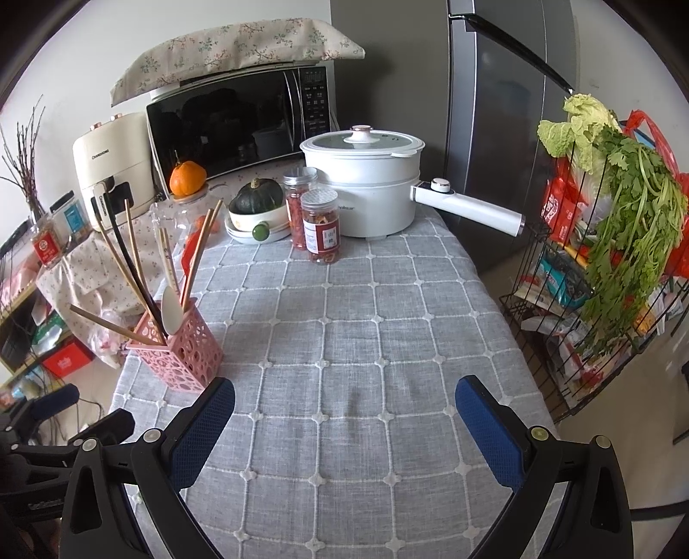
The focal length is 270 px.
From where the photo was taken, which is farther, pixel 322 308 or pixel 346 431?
pixel 322 308

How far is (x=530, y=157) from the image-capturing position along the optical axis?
610 millimetres

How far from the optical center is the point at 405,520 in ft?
0.591

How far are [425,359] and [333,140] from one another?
1.400 ft

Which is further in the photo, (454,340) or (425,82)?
(425,82)

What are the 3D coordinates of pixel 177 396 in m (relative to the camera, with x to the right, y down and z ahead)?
(-0.222, 0.123, 0.280)

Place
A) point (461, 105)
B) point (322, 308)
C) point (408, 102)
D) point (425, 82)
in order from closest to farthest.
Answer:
1. point (322, 308)
2. point (461, 105)
3. point (425, 82)
4. point (408, 102)

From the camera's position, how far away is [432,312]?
36.3cm

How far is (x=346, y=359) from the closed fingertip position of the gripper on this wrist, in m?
0.192

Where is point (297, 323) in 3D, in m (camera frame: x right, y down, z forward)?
(-0.068, 0.029, 0.362)

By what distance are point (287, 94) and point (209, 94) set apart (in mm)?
190

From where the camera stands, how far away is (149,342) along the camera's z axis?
0.730ft

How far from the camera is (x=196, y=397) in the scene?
0.282m

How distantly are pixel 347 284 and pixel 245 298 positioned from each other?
0.162 meters

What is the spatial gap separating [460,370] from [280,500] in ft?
0.815

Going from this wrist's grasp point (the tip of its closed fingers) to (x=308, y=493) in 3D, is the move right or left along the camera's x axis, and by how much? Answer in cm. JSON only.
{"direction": "left", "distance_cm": 3.7}

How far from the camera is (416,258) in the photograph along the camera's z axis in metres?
0.450

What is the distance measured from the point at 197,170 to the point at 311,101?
333mm

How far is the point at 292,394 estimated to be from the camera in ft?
0.939

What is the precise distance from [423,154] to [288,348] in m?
0.585

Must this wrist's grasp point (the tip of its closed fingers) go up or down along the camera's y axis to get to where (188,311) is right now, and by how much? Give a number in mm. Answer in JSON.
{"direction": "up", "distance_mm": 26}

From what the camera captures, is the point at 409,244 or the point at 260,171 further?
the point at 260,171

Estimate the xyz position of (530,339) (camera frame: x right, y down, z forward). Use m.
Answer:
(0.362, 0.073, 0.430)

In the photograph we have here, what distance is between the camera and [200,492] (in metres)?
0.194

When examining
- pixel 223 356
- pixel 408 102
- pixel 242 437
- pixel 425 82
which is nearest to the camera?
pixel 242 437

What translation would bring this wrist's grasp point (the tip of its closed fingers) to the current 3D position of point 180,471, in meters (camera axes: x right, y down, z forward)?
(-0.053, 0.017, -0.071)

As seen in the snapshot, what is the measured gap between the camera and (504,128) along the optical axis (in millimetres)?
477
